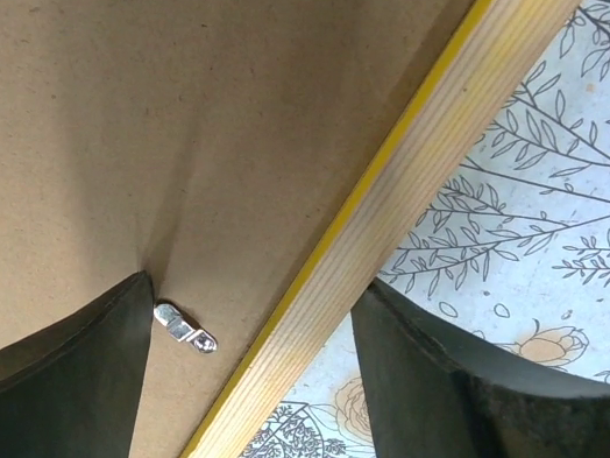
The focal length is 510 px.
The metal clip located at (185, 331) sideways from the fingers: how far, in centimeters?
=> Left by 2.1 cm
